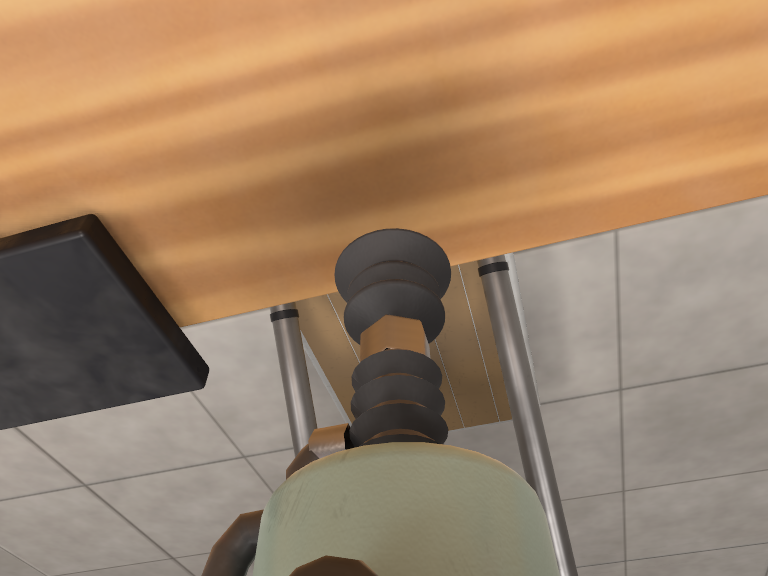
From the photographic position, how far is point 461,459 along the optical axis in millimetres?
70

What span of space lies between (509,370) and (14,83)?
89.0cm

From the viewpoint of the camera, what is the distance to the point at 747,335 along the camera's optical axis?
1561 mm

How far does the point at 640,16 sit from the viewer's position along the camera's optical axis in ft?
0.92

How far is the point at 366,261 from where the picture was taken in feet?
0.39

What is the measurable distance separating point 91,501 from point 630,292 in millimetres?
1940

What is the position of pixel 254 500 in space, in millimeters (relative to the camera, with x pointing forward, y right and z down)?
(2103, -468, 768)

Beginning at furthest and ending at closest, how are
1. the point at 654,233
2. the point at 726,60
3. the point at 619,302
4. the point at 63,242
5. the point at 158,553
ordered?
the point at 158,553 > the point at 619,302 > the point at 654,233 > the point at 63,242 > the point at 726,60

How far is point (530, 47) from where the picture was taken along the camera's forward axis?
0.29 meters

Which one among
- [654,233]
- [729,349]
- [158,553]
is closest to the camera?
[654,233]

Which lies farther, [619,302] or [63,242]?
[619,302]

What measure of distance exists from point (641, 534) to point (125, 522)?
200.6 cm

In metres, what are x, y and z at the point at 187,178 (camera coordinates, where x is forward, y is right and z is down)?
(0.335, -0.113, -0.063)

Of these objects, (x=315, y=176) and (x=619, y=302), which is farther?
(x=619, y=302)

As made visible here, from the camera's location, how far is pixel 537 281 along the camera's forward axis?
1.43 meters

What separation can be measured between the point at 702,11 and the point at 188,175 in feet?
0.91

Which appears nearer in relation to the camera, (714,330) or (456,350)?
(456,350)

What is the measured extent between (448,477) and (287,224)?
11.93 inches

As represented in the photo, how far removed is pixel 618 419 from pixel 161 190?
175.9 centimetres

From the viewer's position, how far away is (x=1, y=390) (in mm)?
424

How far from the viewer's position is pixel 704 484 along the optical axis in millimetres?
2067

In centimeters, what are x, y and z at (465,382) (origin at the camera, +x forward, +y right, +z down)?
(145.6, 20.4, 23.6)

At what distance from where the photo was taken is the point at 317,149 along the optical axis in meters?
0.32
